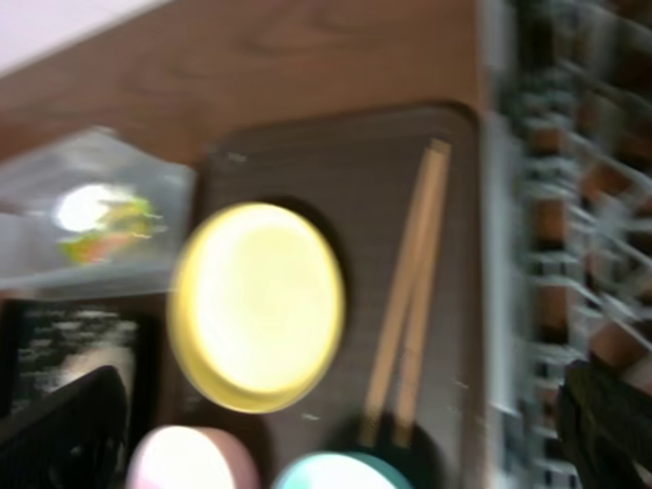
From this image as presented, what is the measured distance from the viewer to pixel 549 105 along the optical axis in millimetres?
307

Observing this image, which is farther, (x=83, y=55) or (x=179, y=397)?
(x=83, y=55)

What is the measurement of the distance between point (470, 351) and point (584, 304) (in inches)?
3.26

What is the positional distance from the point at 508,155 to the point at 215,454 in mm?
321

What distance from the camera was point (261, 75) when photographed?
0.46 meters

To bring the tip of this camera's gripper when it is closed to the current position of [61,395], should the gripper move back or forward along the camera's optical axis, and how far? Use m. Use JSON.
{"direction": "back", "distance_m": 0.017}

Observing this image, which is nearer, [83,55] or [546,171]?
[546,171]

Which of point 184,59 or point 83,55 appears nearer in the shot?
point 184,59

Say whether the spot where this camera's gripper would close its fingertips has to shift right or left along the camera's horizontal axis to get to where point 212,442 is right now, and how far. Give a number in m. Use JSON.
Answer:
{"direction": "left", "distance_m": 0.097}

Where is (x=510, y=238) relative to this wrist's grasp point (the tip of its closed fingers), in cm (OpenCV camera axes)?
(9.8, -3.8, 14.0)

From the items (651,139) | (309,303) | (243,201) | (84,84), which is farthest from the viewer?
(84,84)

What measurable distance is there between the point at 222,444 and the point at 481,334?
9.25 inches

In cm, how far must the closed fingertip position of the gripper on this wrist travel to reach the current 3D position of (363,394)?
27.6

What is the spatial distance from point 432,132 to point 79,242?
0.41 m

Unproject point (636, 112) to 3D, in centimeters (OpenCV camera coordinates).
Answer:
(20.7, -8.8, 28.7)

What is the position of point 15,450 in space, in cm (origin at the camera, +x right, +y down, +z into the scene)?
(-4.6, 3.0, 6.5)

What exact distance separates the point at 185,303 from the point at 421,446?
259 mm

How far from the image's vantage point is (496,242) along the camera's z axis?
0.23m

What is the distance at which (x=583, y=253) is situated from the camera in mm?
286

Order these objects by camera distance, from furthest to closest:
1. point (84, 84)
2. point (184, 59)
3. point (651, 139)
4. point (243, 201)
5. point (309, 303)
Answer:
point (84, 84)
point (184, 59)
point (243, 201)
point (309, 303)
point (651, 139)

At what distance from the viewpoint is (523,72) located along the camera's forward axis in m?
0.32

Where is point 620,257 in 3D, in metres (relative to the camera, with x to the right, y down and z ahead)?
(0.188, 0.008, 0.275)

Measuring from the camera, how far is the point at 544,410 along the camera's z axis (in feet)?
0.95

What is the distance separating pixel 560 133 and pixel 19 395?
0.68m

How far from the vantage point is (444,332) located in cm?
33.1

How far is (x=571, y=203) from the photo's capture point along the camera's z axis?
0.29 metres

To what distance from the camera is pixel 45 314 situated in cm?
57.8
